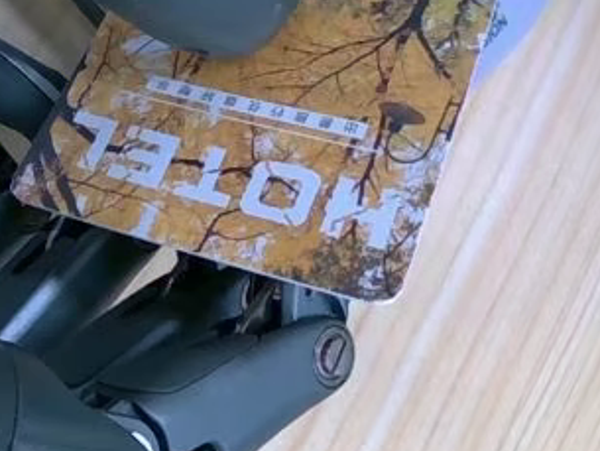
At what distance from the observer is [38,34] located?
18.0 centimetres

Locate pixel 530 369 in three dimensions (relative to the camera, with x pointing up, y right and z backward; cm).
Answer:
(-3.6, 5.8, -21.9)

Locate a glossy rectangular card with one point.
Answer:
[294,73]

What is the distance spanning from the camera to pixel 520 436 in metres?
0.22

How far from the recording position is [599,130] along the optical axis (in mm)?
227

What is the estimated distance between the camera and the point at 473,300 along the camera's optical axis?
213 mm

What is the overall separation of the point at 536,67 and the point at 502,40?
0.039ft

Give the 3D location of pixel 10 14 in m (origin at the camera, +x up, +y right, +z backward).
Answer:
(0.045, -0.062, -0.178)

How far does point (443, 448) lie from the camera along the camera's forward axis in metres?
0.21

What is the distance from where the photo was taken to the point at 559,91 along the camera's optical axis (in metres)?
0.22

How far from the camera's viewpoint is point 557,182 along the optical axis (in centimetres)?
22.2

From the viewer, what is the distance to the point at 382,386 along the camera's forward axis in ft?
0.67
